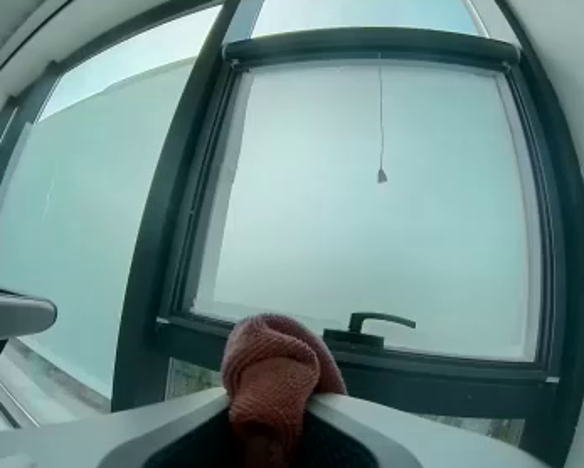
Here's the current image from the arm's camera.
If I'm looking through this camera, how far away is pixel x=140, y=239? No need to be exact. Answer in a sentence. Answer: Looking through the camera, pixel x=140, y=239 is about 548 millimetres away.
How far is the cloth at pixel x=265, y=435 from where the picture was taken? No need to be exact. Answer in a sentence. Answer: Looking through the camera, the cloth at pixel x=265, y=435 is about 67 millimetres away.
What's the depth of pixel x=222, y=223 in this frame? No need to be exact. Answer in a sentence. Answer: Measured from the camera, pixel x=222, y=223 is 641 millimetres away.
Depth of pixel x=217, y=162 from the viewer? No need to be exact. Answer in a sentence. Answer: In camera coordinates, pixel x=217, y=162 has a depth of 665 millimetres.
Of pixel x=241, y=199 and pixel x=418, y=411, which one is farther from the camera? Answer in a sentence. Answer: In this photo, of pixel x=418, y=411 and pixel x=241, y=199, the more distant one is pixel x=241, y=199.
